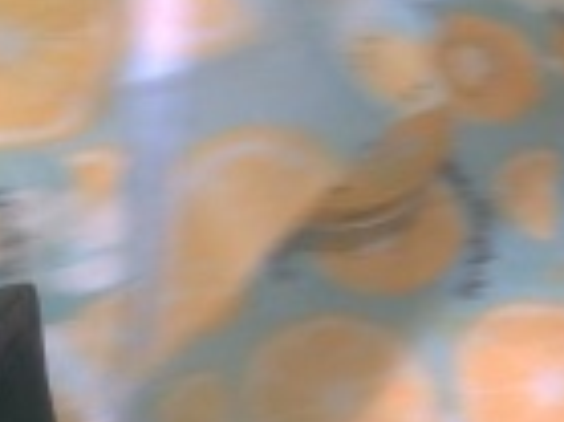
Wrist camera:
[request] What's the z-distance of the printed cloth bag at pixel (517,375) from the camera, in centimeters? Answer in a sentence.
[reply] Seen from the camera, the printed cloth bag at pixel (517,375) lies at a depth of 23 cm.
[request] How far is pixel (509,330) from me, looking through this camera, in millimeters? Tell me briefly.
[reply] In camera coordinates, pixel (509,330) has a depth of 233 mm.
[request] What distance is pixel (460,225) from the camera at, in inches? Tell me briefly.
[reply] Along the camera's viewing axis, pixel (460,225) is 10 in out.
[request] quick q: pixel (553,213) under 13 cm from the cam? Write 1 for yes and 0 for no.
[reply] 0
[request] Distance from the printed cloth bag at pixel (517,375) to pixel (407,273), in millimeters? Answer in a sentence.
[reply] The estimated distance from the printed cloth bag at pixel (517,375) to pixel (407,273) is 40 mm.
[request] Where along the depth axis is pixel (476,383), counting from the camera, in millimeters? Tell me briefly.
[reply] Measured from the camera, pixel (476,383) is 225 mm away.
